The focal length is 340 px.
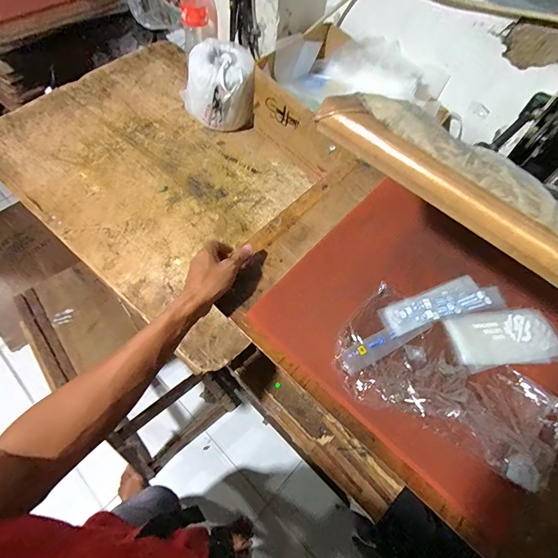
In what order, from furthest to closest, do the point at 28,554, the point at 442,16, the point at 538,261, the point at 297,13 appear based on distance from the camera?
1. the point at 297,13
2. the point at 442,16
3. the point at 28,554
4. the point at 538,261

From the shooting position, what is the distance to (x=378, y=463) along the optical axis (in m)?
0.581

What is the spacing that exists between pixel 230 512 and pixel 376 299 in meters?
1.129

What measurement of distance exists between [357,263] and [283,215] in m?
0.150

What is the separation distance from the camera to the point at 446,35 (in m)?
0.670

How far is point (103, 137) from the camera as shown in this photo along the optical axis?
81.6 centimetres

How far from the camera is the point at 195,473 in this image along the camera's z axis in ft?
4.213

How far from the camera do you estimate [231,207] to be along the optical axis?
784mm

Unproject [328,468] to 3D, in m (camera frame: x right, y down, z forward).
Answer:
(0.088, 0.335, 0.610)

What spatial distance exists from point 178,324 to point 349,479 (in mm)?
422

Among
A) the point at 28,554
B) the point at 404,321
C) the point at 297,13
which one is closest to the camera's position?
the point at 28,554

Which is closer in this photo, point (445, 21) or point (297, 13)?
point (445, 21)

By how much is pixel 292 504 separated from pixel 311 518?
0.259 feet

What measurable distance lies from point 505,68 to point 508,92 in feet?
0.145

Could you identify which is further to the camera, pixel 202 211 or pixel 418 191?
pixel 202 211

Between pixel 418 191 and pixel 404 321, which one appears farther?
pixel 404 321

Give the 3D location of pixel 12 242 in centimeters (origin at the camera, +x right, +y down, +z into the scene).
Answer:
(-140.3, -19.3, 178.3)

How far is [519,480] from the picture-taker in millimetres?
389

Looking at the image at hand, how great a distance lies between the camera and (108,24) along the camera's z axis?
3.579ft

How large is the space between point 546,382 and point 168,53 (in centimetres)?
114.5

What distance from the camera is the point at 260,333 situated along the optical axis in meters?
0.476

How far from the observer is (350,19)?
78.4cm

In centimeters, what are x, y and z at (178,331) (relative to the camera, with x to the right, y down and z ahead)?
(-12.5, 6.5, 42.0)
